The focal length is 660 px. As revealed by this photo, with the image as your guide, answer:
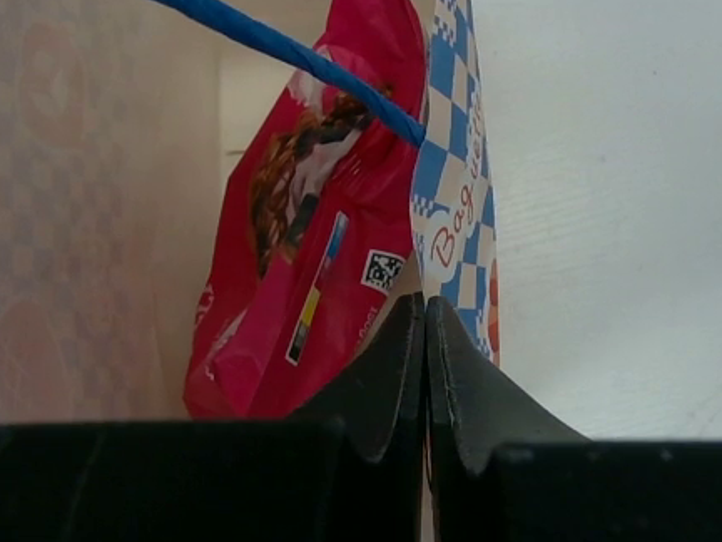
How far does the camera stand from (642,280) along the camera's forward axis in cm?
38.8

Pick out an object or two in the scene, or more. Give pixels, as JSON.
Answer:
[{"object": "pink multipack", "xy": [311, 223]}]

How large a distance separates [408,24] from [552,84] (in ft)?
0.69

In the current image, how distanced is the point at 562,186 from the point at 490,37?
0.11 meters

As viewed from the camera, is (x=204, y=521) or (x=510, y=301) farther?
(x=510, y=301)

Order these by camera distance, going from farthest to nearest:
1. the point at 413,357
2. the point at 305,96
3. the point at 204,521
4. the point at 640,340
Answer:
the point at 640,340, the point at 305,96, the point at 413,357, the point at 204,521

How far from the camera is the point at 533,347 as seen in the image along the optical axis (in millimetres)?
393

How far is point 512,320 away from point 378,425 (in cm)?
32.8

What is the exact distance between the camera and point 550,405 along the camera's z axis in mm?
388

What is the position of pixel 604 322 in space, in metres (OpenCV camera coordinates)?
(0.148, 0.031, 0.389)

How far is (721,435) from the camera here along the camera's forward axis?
371 mm

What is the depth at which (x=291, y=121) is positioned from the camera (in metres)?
0.28

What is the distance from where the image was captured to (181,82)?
390 millimetres

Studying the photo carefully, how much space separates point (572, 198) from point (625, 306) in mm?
74

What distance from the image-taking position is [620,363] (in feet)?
1.26

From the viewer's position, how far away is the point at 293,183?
0.28 meters

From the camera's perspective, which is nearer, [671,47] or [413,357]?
[413,357]

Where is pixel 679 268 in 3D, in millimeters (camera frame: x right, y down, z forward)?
(196, -1, 386)
